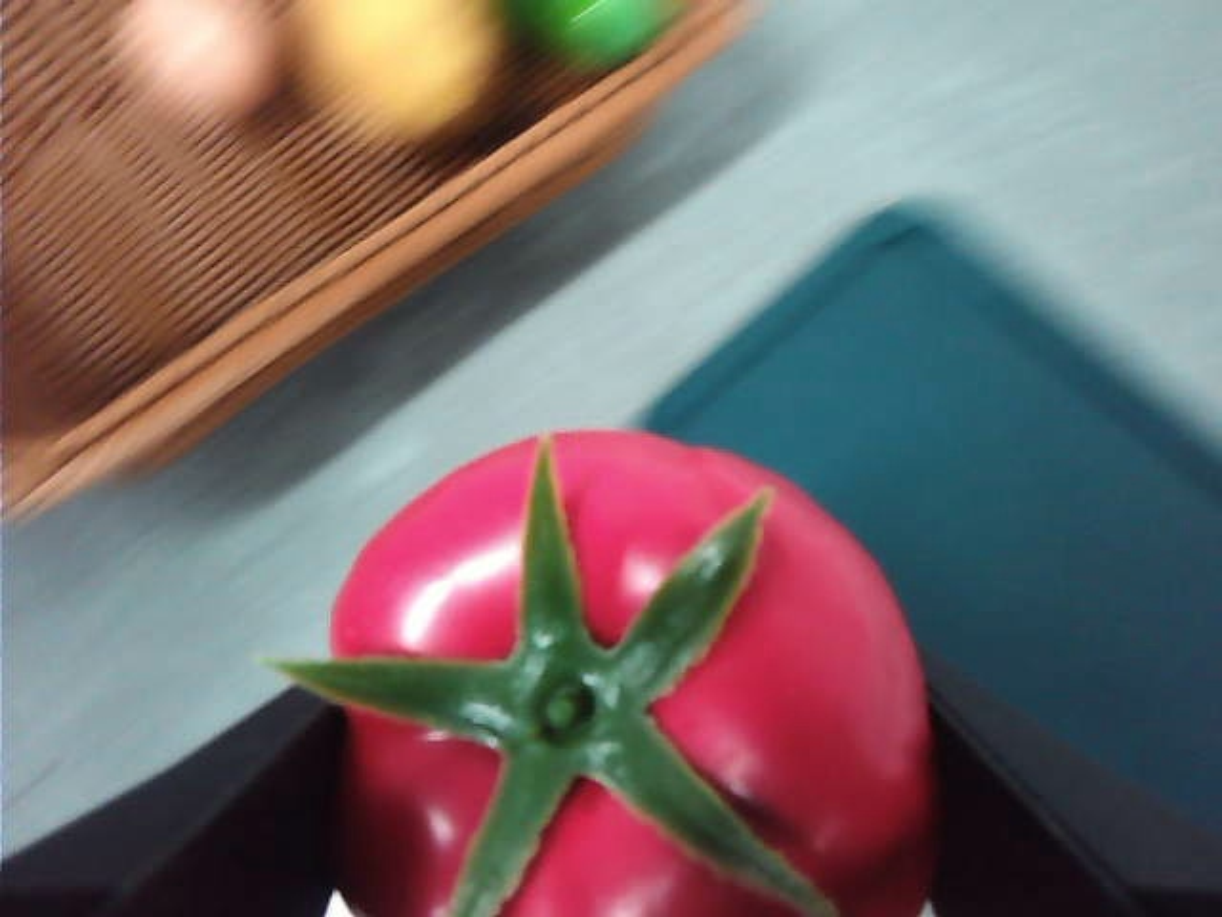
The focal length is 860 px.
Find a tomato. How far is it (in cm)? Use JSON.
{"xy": [795, 711], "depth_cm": 8.4}
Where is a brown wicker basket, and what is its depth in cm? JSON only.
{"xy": [184, 266], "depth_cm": 30.2}
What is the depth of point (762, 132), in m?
0.339
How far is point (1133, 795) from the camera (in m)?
0.079
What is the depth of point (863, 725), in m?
0.086
